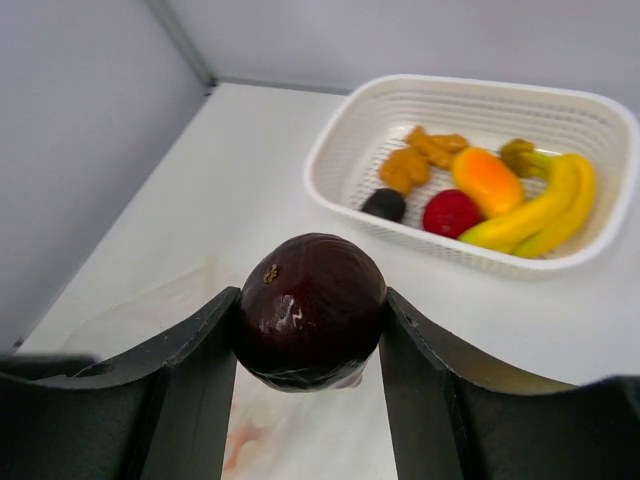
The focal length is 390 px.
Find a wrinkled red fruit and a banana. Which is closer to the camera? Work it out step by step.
Wrinkled red fruit: at (307, 325), depth ≈ 11.0 cm
Banana: at (570, 220), depth ≈ 40.9 cm
Comparison: 11.0 < 40.9
Closer: wrinkled red fruit
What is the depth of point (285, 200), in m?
0.617
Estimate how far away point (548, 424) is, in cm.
4.6
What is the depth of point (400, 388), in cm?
10.8
